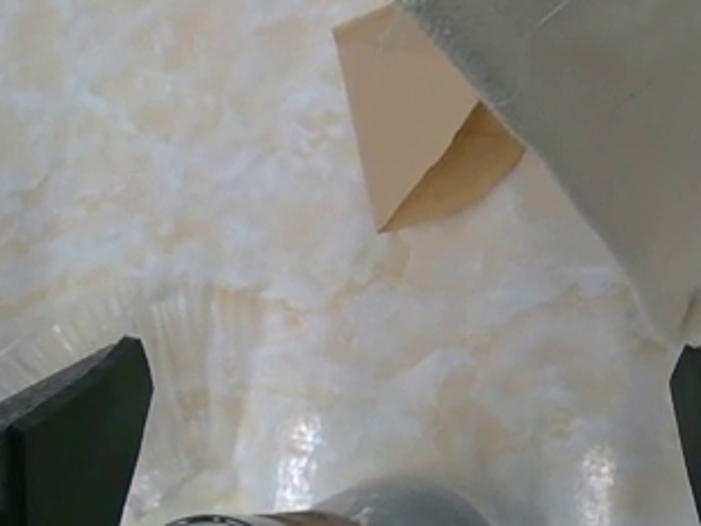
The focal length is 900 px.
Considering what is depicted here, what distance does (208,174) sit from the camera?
0.431 m

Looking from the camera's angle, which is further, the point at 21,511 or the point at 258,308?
the point at 258,308

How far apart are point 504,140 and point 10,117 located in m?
0.287

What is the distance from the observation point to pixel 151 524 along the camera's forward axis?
403mm

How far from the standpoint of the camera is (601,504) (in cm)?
31.7

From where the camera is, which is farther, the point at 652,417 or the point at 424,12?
the point at 652,417

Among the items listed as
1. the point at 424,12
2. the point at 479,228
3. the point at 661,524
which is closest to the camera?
the point at 424,12

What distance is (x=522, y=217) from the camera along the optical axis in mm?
354

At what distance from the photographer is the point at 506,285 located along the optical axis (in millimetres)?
351

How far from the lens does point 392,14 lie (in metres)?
0.400

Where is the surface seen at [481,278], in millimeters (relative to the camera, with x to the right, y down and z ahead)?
(53, 6, 357)

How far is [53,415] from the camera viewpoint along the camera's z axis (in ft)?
0.379

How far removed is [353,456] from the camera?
0.366 m

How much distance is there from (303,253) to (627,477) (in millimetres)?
166

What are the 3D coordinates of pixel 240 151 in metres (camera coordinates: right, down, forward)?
(-0.051, -0.053, 0.425)

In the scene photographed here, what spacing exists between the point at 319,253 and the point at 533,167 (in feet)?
0.331

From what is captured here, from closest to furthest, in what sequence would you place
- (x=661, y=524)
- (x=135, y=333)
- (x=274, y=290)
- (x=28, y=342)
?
(x=661, y=524), (x=274, y=290), (x=135, y=333), (x=28, y=342)

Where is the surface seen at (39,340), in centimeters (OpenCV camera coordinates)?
(-15.3, 3.8, 45.6)

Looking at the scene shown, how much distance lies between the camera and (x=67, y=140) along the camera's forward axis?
47.8cm

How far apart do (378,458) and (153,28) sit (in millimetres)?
253

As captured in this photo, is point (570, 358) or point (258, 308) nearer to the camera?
point (570, 358)

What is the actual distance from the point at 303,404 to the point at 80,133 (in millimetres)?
198

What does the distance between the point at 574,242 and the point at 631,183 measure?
180mm
